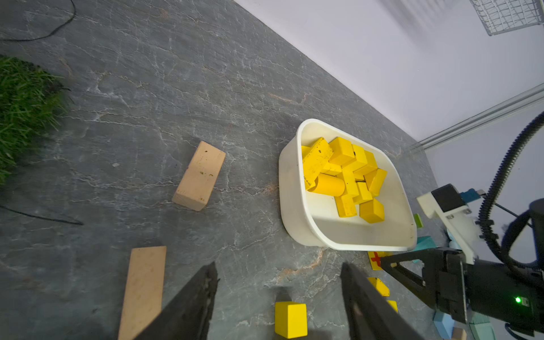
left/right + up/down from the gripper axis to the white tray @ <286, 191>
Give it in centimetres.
Right 1.6 centimetres, then down 4.8 centimetres
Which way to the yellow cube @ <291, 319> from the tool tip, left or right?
Right
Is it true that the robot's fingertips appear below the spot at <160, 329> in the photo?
No
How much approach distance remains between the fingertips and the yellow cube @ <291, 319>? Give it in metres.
0.043 metres
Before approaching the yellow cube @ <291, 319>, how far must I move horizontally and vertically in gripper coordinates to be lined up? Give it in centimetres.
Right 1.6 centimetres, then down 12.3 centimetres
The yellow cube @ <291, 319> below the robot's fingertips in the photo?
Yes
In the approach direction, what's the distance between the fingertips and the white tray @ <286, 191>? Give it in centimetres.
14.1 centimetres
